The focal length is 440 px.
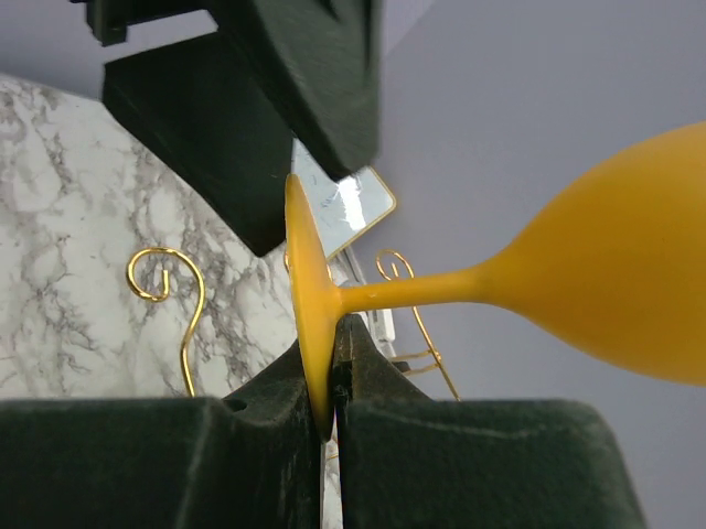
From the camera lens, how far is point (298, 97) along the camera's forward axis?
8.5 cm

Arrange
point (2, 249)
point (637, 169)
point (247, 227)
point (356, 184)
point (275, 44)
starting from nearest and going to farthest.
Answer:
point (275, 44)
point (637, 169)
point (247, 227)
point (2, 249)
point (356, 184)

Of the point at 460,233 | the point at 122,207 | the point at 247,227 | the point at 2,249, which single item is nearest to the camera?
the point at 247,227

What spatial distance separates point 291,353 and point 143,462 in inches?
2.95

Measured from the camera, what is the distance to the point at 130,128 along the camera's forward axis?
5.43 inches

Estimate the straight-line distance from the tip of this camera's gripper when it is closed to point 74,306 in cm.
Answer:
44.9

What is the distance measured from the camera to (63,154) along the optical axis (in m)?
0.563

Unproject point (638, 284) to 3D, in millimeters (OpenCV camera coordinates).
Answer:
(68, 4, 103)

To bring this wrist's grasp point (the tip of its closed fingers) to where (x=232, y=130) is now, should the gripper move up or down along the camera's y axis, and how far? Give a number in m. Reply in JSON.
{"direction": "up", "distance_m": 0.062}

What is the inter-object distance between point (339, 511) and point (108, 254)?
1.831ft

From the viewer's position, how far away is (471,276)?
123mm

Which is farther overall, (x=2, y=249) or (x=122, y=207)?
(x=122, y=207)

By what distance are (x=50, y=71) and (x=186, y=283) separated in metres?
0.369

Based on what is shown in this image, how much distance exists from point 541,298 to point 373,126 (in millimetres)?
64

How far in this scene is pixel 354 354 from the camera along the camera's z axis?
0.104 meters

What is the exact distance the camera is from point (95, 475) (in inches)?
1.21

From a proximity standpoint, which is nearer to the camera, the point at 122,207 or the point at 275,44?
the point at 275,44

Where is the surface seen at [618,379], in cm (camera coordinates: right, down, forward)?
(36.0, 15.5, 58.7)

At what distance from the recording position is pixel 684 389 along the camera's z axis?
1.764 ft

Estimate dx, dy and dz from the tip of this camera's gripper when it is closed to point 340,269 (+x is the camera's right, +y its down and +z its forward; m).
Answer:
(-0.022, -0.013, 0.704)

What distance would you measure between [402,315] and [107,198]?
0.528 metres

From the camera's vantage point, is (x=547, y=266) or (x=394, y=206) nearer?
(x=547, y=266)

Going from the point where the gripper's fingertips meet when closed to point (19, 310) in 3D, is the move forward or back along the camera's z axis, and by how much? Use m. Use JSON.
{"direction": "forward", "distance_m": 0.290}

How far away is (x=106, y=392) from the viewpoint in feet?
1.497

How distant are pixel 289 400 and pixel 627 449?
26.35 inches

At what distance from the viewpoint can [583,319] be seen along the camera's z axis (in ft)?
0.371

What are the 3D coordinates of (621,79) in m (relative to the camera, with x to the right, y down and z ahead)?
(0.360, -0.252, 0.579)
